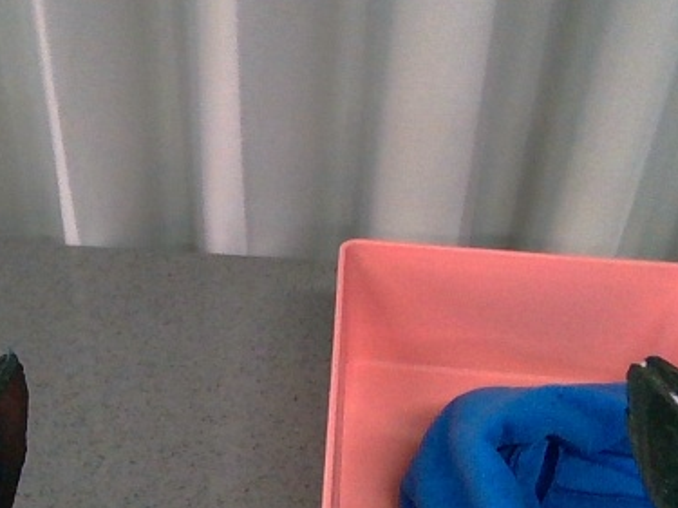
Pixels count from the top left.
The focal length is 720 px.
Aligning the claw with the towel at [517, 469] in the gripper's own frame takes 13.1 centimeters right and 23.9 centimeters down.
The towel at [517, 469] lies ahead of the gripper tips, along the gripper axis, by 18.7 centimeters.
